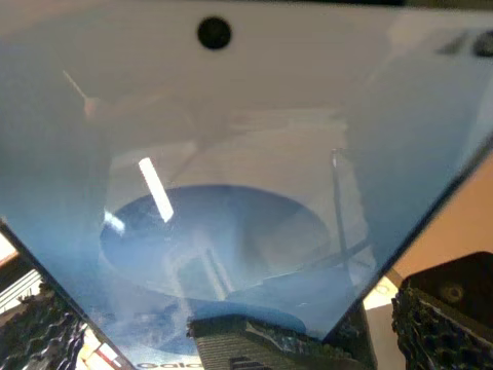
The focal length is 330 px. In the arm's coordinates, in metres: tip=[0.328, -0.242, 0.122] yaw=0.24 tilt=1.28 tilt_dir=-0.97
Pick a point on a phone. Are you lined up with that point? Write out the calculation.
Phone: at (175, 104)
Spot straight below the gripper: (243, 303)
Offset right in the image ~ 0.028 m (as if seen from straight overhead; perspective puts the point's pixel left of the landing spot)
Offset up in the image ~ 0.045 m
Image right, in the arm's axes = (cos(yaw), sin(yaw)) = (cos(0.24), sin(0.24)) = (0.971, 0.238)
Image up, in the arm's axes = (-sin(yaw), cos(yaw)) = (-0.238, 0.971)
Move = offset right * image right + offset up * image up = 0.028 * (0.971, 0.238) + 0.045 * (-0.238, 0.971) = (0.016, 0.050) m
Goal = tip + move = (0.328, -0.242) + (0.016, 0.050) = (0.344, -0.192) m
Distance to move = sqrt(0.016**2 + 0.050**2) = 0.052 m
Lined up (within 0.02 m)? 0.052 >= 0.02, so no
